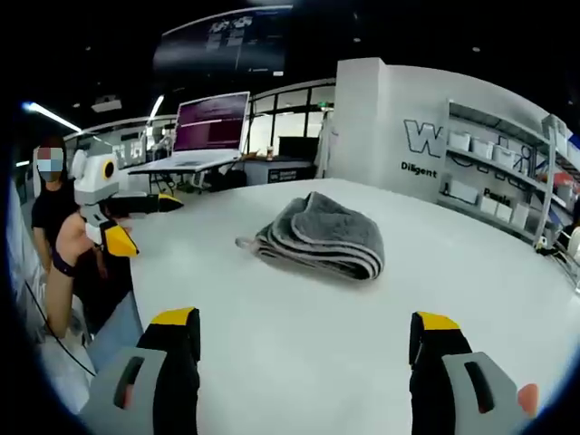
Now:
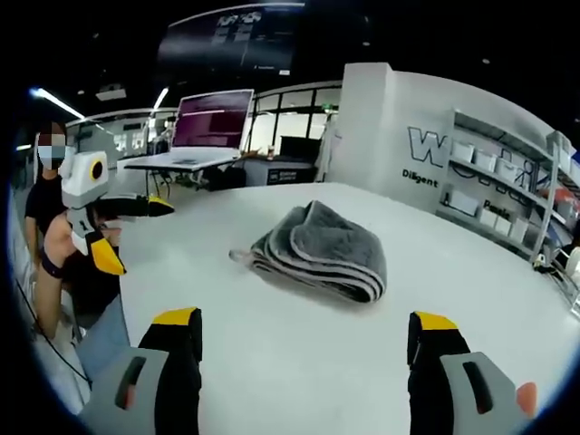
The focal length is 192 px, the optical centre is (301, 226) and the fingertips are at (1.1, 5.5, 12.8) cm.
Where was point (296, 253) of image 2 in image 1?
[298, 236]
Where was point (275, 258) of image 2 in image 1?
[279, 243]
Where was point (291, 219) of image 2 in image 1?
[291, 210]
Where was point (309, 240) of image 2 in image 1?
[309, 225]
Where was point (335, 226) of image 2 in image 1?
[333, 212]
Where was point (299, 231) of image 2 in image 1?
[300, 218]
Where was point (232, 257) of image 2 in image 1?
[238, 244]
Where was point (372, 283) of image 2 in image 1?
[369, 260]
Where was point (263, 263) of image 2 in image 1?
[267, 249]
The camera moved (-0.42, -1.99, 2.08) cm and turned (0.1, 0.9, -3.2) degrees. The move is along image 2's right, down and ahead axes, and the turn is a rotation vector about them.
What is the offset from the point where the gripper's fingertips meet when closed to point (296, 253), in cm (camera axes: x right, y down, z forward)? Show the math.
Match in image 1: (298, 236)
Lens distortion: small
Without the rotation = (298, 236) rotated by (-0.1, -0.9, 3.2) degrees = (294, 236)
Disparity in y = 236 − 253 = -17 px
Pixels from centre = 236 − 226 = 10 px
Depth = (focal length × move down − pixels from centre × move ahead) / disparity = (192 × (-1.99) − 10 × 2.08) / (-17) = (-382.08 − 20.8) / (-17) = -402.88 / (-17) = 23.7 cm
Right of the camera = (x − centre x) × depth / focal length = (296 − 301) × 23.7 / 192 = -0.6 cm
Down from the camera = (y − centre y) × depth / focal length = (253 − 226) × 23.7 / 192 = 3.3 cm
From the fingertips = (right, down, depth) − fingertips = (-0.6, 3.3, 23.7) − (1.1, 5.5, 12.8) = (-1.7, -2.2, 10.9) cm
Between the fingers? no
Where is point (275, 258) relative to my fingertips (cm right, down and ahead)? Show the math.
Match in image 1: (279, 243)
Lens distortion: small
Without the rotation = (279, 243) rotated by (-0.1, -0.9, 3.2) degrees = (275, 242)
Disparity in y = 242 − 258 = -16 px
Pixels from centre = 242 − 226 = 16 px
Depth = (focal length × move down − pixels from centre × move ahead) / disparity = (192 × (-1.99) − 16 × 2.08) / (-16) = (-382.08 − 33.28) / (-16) = -415.36 / (-16) = 26.0 cm
Right of the camera = (x − centre x) × depth / focal length = (275 − 301) × 26.0 / 192 = -3.5 cm
Down from the camera = (y − centre y) × depth / focal length = (258 − 226) × 26.0 / 192 = 4.3 cm
From the fingertips = (right, down, depth) − fingertips = (-3.5, 4.3, 26.0) − (1.1, 5.5, 12.8) = (-4.6, -1.2, 13.2) cm
Between the fingers? no
